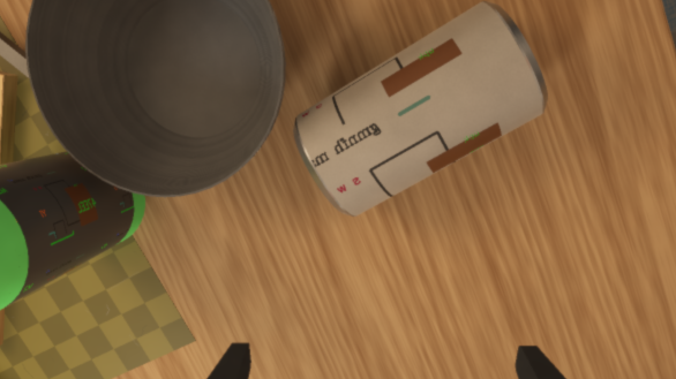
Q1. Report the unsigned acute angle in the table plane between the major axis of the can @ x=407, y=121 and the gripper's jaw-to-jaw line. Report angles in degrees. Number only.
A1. 31

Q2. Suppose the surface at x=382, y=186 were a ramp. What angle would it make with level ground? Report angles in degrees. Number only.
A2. 43

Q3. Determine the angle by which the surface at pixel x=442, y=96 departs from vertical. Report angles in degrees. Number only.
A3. 85

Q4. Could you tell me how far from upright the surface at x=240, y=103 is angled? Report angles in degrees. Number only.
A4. 90

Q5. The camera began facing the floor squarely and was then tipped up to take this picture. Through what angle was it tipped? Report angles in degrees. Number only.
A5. 14

